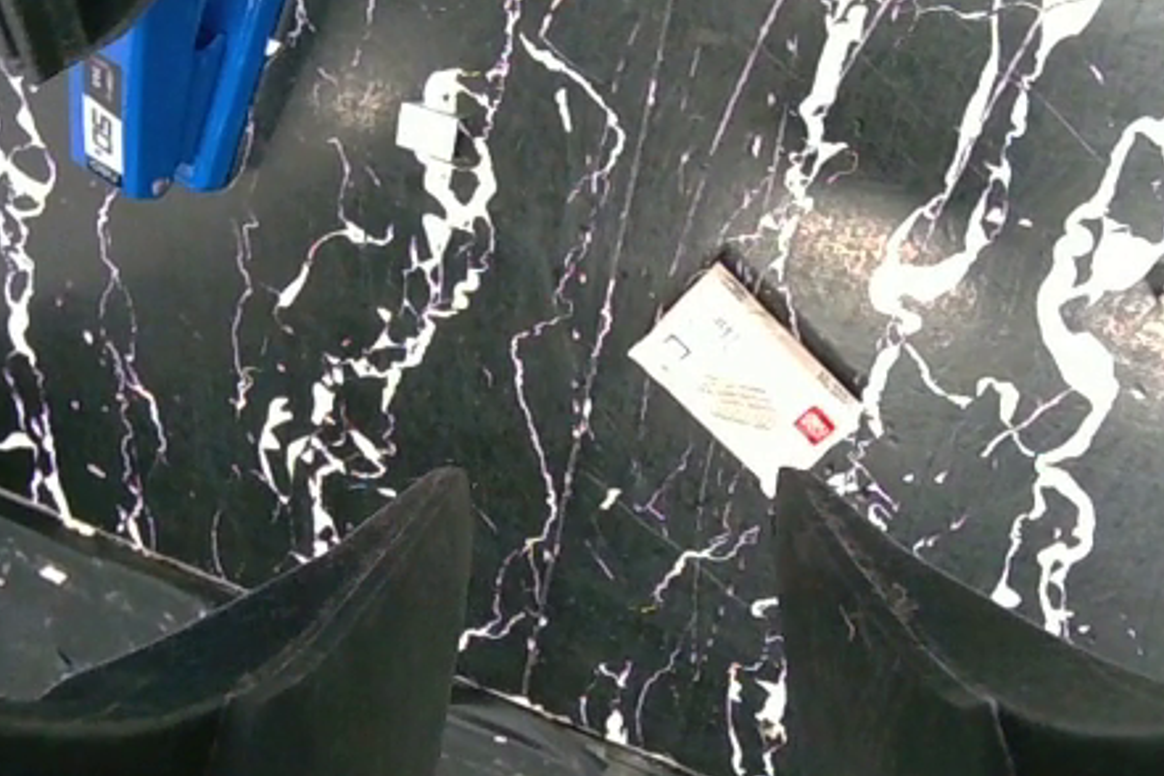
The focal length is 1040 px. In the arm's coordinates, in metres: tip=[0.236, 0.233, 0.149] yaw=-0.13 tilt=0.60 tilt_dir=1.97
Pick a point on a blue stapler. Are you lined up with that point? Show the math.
Blue stapler: at (162, 101)
Where the gripper would land, going straight down: (793, 265)
Gap right in the image ≈ -0.166 m
Gap up in the image ≈ 0.039 m
Image right, in the arm's axes = (cos(yaw), sin(yaw)) = (cos(-0.13), sin(-0.13)) = (0.992, -0.130)
Image up, in the arm's axes = (-sin(yaw), cos(yaw)) = (0.130, 0.992)
Move = gap right × image right + gap up × image up = -0.166 × (0.992, -0.130) + 0.039 × (0.130, 0.992) = (-0.160, 0.060) m
New position = tip + move = (0.236, 0.233) + (-0.160, 0.060) = (0.076, 0.293) m
Distance to move = √((-0.160)² + 0.060²) = 0.171 m
Lined up (within 0.02 m)? 0.171 ≥ 0.02, so no
